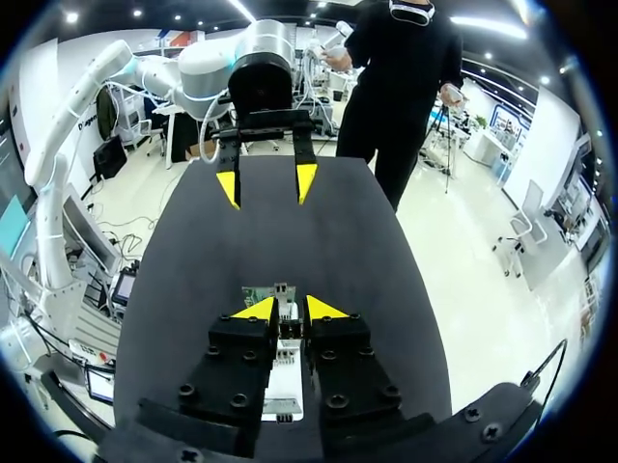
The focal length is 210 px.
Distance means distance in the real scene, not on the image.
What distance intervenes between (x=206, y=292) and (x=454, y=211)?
2.388m

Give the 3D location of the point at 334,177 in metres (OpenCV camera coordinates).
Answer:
(0.116, -0.153, 0.632)

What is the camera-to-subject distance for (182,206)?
20.93 inches

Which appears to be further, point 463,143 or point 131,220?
point 463,143

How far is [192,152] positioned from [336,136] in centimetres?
179.2

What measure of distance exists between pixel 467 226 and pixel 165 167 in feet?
11.780

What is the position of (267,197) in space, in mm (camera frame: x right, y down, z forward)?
(-84, -80, 563)

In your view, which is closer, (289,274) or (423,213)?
(289,274)

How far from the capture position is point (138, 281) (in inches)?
14.36

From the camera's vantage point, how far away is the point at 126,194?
1.767m

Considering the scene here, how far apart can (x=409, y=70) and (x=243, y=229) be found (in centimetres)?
83.6

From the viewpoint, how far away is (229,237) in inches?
18.30

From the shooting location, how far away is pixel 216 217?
0.508m

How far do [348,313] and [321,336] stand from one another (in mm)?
311

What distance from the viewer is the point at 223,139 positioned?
0.213 metres

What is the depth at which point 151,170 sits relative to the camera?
207.1 centimetres

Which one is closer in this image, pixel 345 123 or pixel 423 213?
pixel 345 123

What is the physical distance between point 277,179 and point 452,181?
274.4 cm

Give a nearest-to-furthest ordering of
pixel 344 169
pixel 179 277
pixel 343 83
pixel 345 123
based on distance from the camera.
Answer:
pixel 179 277
pixel 344 169
pixel 345 123
pixel 343 83

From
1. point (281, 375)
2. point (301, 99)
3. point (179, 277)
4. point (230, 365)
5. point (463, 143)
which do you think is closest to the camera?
point (230, 365)

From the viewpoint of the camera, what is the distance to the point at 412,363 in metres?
0.271

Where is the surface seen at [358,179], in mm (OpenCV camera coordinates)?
(196, -149, 632)

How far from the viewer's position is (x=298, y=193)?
0.672 ft
